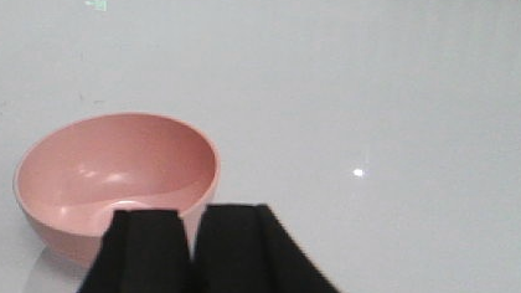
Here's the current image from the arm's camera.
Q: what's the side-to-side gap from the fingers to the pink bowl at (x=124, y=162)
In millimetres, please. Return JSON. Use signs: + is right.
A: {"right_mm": -45}
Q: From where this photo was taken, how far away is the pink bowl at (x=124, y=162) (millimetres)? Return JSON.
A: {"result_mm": 460}
